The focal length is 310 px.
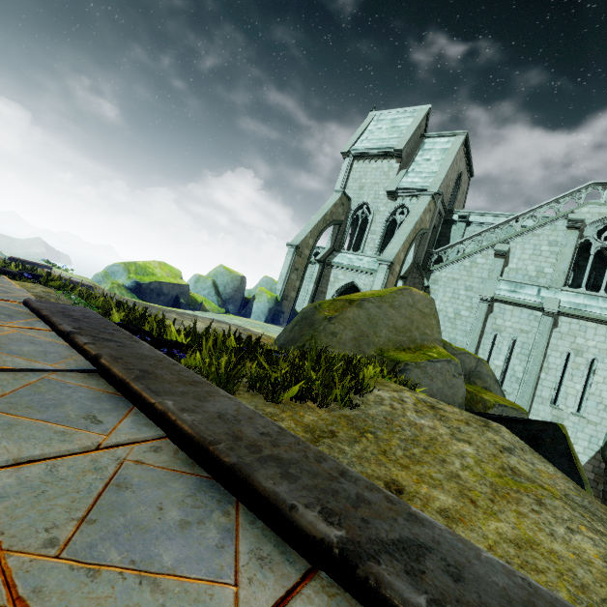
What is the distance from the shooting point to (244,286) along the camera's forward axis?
1950cm

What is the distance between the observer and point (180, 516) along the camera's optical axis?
1.31 metres

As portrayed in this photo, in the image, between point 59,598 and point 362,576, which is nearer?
point 59,598

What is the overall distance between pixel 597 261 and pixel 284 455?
29441 mm

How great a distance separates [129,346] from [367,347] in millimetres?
6676

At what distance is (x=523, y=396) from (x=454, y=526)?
60.9 ft

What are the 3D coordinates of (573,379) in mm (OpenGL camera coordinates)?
(14078, -3955, -16231)

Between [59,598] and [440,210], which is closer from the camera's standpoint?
[59,598]

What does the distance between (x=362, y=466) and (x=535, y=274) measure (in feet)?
70.3

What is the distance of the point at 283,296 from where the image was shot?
2197cm

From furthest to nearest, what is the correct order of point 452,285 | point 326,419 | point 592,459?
point 452,285 → point 592,459 → point 326,419

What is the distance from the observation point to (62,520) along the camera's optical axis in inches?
43.9

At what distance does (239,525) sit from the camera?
1366 mm

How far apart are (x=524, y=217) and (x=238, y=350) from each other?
22.0 metres

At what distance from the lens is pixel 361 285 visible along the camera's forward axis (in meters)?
23.1

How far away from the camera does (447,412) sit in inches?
161

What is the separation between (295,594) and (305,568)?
144 millimetres

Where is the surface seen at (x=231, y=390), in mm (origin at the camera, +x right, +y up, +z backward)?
(-772, -926, -3308)

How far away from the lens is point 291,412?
127 inches

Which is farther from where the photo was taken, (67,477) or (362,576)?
(67,477)

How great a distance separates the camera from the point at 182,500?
4.61 ft

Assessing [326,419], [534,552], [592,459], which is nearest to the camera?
[534,552]

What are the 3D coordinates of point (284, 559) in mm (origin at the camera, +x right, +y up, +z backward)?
(-77, -1042, -1264)
